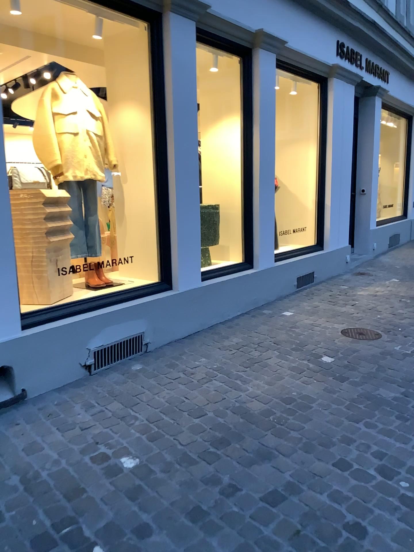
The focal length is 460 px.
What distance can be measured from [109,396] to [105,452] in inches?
24.0

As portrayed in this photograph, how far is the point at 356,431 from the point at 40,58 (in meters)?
2.99

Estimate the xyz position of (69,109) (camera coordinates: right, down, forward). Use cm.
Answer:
(-107, -125, 357)

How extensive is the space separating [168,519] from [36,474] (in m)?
0.68

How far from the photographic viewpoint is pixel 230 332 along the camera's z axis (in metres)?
4.05

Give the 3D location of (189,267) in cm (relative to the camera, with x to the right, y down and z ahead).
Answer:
(-14, -2, 395)

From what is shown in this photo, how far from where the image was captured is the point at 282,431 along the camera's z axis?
2.44 metres

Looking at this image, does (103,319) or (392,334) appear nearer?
(103,319)

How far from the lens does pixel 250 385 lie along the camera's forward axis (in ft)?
9.81

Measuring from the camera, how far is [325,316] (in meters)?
4.41

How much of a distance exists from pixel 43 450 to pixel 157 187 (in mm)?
2275

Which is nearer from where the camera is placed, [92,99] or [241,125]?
[92,99]

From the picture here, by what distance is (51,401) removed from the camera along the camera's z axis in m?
2.78

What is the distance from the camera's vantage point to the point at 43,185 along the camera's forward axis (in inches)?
119

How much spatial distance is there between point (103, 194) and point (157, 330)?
129 centimetres

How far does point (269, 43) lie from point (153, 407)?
3.74 meters

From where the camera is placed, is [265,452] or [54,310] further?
[54,310]

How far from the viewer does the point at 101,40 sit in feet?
12.7

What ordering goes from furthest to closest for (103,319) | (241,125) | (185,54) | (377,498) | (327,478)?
(241,125) > (185,54) > (103,319) > (327,478) > (377,498)

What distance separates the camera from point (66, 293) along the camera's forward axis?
3.44 metres

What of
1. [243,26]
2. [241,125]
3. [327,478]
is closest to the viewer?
[327,478]

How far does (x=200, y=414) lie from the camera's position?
8.62ft

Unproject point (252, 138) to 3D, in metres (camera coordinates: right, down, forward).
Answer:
(0.47, -1.34, 4.65)
